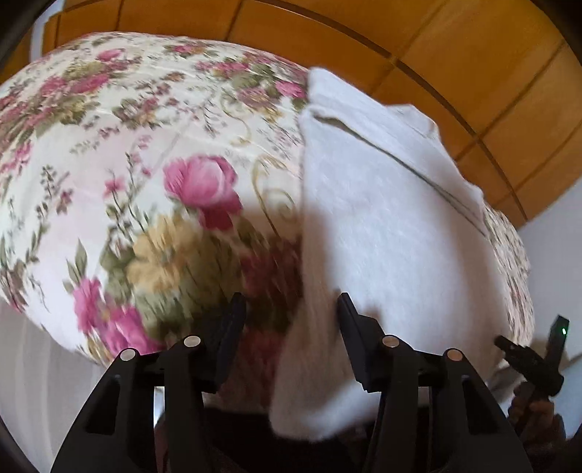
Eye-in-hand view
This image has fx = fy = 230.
the spot at pixel 242,178 or the spot at pixel 268,385 nearer to camera
1: the spot at pixel 268,385
2: the spot at pixel 242,178
-> 1: the spot at pixel 268,385
Identify whichever of the spot at pixel 398,73 and the spot at pixel 353,233 lies farther from the camera.
1: the spot at pixel 353,233
2: the spot at pixel 398,73
-> 2: the spot at pixel 398,73
Find the depth of the spot at pixel 290,153.
1: 0.460m
2: 0.213m
3: 0.098m
-> 2: 0.213m
Determine whether the spot at pixel 404,313 is positioned at a distance of less than 0.36m from the camera.
1: No
2: Yes
-> 2: Yes
i need the depth for the spot at pixel 367,338
1: 0.081m
2: 0.039m
3: 0.009m
4: 0.019m
-> 1: 0.081m
